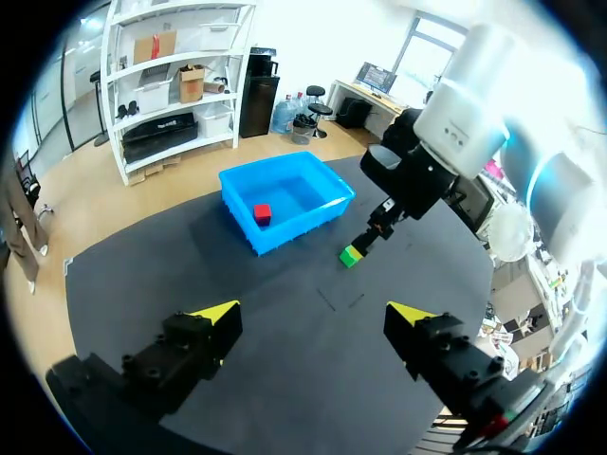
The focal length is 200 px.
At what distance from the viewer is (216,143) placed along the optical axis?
165.2cm

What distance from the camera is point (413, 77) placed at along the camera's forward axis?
2051 mm

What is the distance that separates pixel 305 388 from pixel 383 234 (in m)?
0.240

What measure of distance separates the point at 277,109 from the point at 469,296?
2.234 metres

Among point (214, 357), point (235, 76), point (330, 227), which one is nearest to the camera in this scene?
point (214, 357)

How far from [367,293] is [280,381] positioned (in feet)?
0.715

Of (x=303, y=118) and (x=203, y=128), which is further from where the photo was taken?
(x=303, y=118)

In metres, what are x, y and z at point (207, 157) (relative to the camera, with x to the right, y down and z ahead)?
(-0.928, -0.655, 1.499)

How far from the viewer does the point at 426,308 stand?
35.8 cm

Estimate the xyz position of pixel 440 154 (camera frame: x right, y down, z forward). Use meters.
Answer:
(0.126, -0.076, 0.157)

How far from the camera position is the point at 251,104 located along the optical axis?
5.059ft

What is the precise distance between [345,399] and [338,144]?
2391mm

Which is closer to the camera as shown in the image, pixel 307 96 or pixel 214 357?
pixel 214 357

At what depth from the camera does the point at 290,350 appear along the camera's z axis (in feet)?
0.830

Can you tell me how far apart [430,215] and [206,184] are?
1.433 meters

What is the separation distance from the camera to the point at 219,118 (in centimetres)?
136.9

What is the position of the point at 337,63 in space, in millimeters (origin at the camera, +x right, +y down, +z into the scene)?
(309, -2129, 1830)

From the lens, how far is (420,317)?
81mm

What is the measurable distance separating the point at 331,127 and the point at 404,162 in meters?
2.701

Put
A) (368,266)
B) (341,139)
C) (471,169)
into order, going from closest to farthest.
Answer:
(471,169), (368,266), (341,139)

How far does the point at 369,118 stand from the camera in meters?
2.682

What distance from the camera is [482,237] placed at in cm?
106.5

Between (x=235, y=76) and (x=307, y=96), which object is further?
(x=307, y=96)
